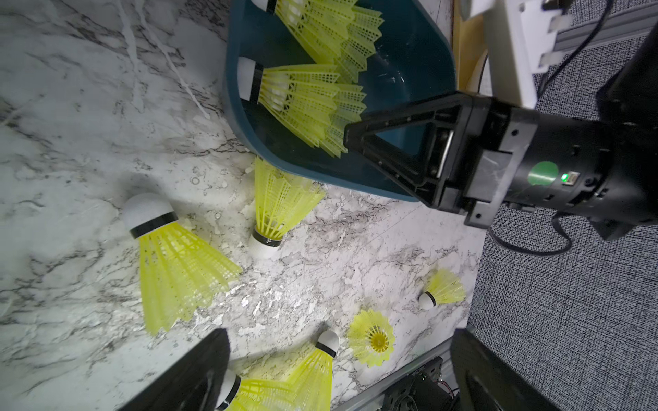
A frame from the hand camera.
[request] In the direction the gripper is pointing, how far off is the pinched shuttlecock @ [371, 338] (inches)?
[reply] 5.9 in.
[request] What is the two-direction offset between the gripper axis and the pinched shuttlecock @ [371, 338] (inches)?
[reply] 2.0 in right; 8.3 in down.
